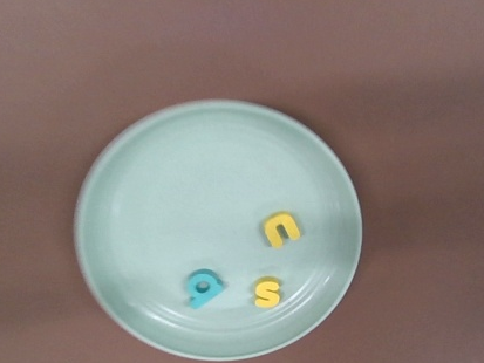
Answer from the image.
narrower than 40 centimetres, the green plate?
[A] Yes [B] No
[A]
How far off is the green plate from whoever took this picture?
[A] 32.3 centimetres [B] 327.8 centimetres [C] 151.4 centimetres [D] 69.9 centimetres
[A]
